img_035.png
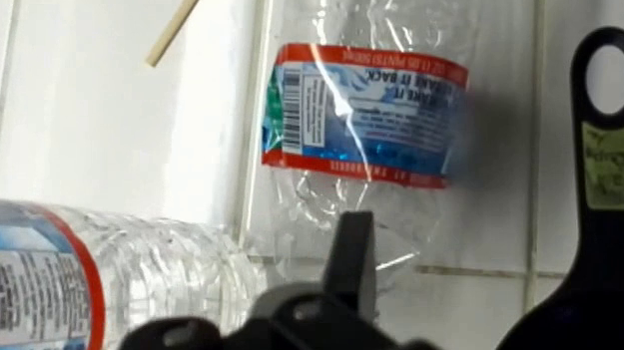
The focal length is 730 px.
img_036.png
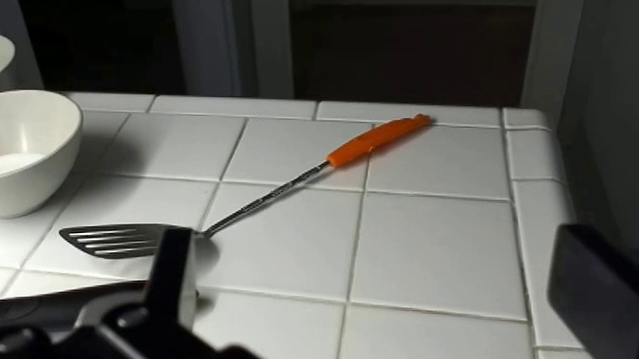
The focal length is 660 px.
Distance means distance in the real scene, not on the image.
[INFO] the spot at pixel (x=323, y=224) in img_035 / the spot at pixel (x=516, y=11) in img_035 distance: 110mm.
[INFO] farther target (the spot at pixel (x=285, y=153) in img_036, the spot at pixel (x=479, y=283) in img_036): The spot at pixel (x=285, y=153) in img_036.
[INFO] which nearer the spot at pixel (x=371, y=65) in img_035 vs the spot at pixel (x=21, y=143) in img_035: The spot at pixel (x=371, y=65) in img_035.
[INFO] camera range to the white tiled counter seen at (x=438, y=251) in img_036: 436mm.
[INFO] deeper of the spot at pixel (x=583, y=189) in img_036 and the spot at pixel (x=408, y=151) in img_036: The spot at pixel (x=583, y=189) in img_036.
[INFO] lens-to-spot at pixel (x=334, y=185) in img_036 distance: 492mm.
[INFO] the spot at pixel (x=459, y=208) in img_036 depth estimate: 470mm.
